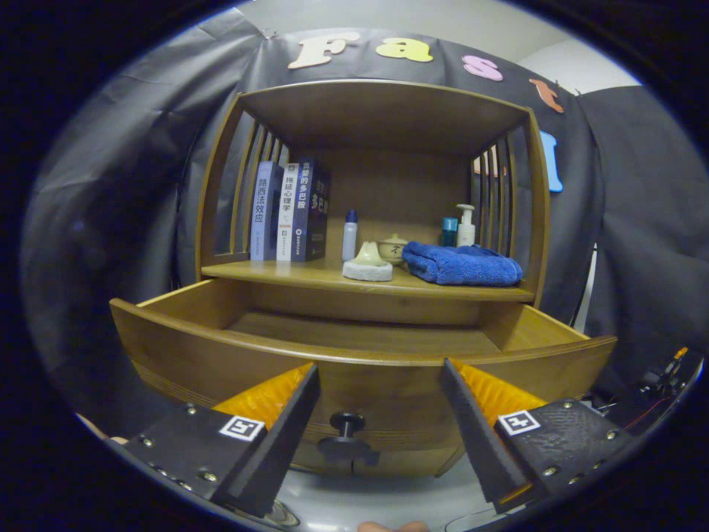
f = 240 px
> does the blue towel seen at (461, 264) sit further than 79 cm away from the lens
nope
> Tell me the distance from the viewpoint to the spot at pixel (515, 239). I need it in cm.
approx. 38.1 cm
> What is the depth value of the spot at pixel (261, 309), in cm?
approx. 49.5 cm
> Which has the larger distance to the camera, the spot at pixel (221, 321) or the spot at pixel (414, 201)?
the spot at pixel (414, 201)
